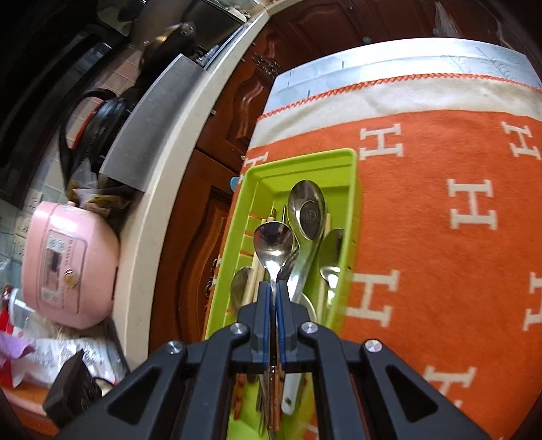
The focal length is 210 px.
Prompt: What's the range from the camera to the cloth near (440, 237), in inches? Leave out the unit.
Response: 4.7

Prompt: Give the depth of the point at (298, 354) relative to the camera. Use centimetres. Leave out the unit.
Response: 7.0

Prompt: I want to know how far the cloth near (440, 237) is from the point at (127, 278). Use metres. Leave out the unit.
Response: 0.367

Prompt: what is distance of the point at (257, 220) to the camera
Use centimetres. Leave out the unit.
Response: 22.0

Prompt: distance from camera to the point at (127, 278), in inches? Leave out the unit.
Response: 9.6

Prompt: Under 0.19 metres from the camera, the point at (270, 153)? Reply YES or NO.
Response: NO.

